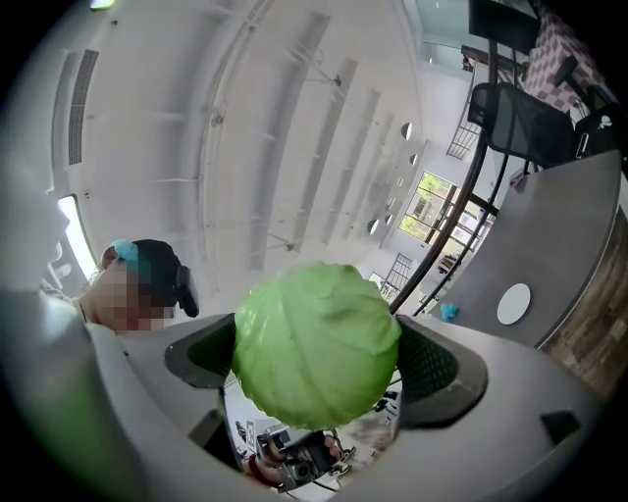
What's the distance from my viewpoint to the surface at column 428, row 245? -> 20.6 feet
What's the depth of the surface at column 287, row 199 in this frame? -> 10.4 feet
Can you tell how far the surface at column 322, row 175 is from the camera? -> 11.5 feet
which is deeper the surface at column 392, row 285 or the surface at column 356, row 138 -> the surface at column 392, row 285
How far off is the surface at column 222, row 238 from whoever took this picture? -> 7.4 feet
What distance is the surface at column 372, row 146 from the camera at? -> 13.9 feet
